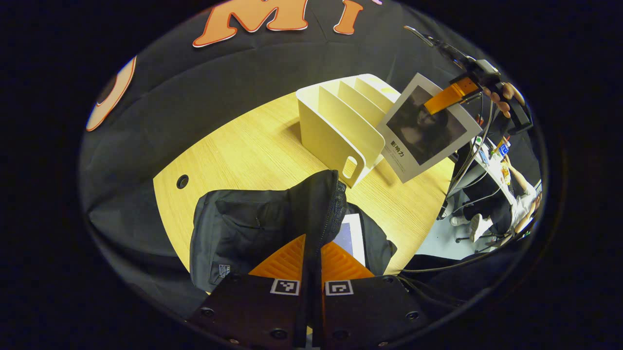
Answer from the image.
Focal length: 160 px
What is the depth value of the spot at pixel (192,111), in metres? Digits only.
=> 0.341
Are the camera and the spot at pixel (384,75) less than 0.6 meters apart?
=> no
Find the depth of the spot at pixel (383,209). Answer in metres. Digits only.
=> 0.377
Estimate the distance between the camera and the spot at pixel (258,139). Answer in metres. Digits only.
=> 0.483
dist the spot at pixel (192,111) to the spot at pixel (258,139), in metres? Digits only.
=> 0.263
The spot at pixel (384,75) to the spot at pixel (383,209), how far, in metres? Digits only.
=> 1.191
distance camera the spot at pixel (370,149)
Answer in metres. Digits only.
=> 0.367
